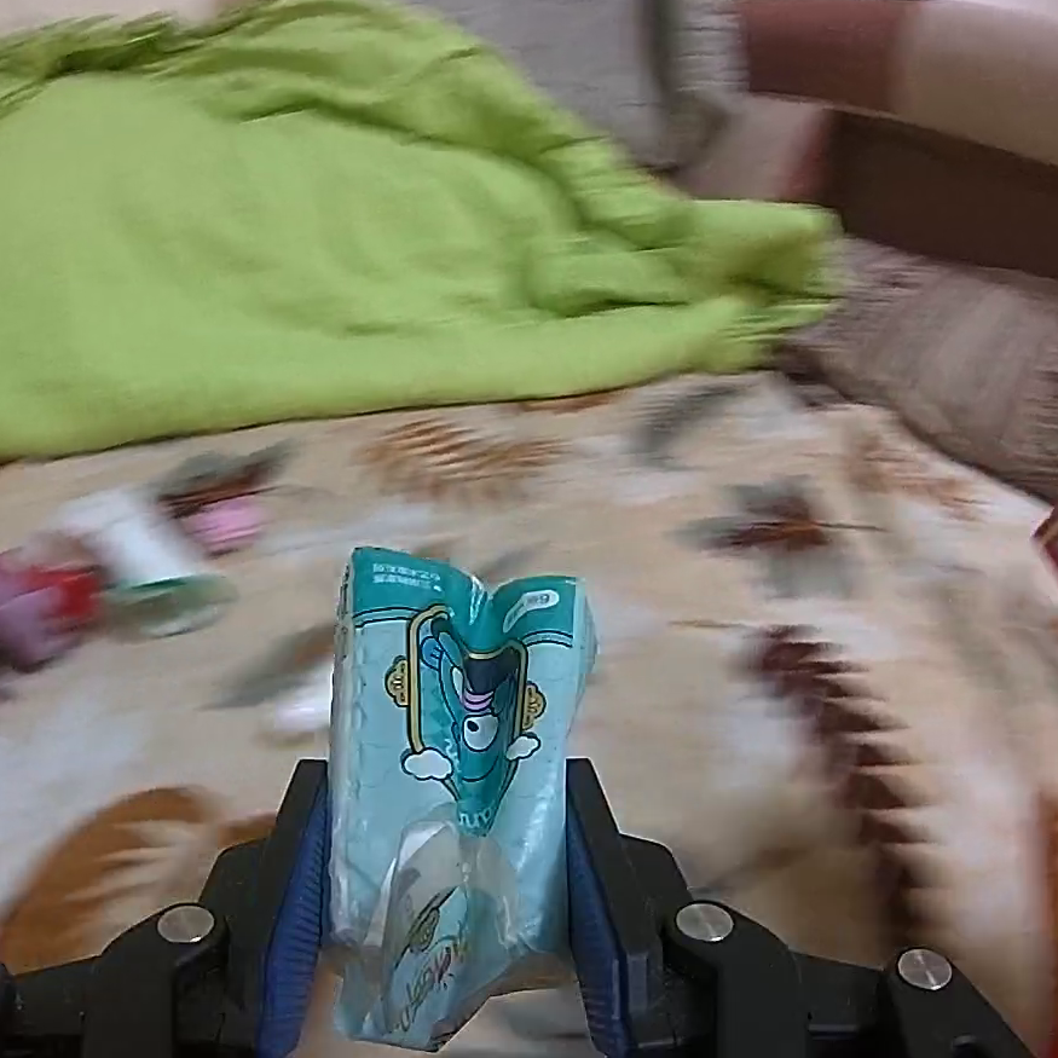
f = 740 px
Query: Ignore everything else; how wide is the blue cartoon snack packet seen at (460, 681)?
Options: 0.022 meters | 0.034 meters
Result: 0.034 meters
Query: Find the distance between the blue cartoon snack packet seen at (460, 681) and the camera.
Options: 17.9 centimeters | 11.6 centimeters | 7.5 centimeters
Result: 11.6 centimeters
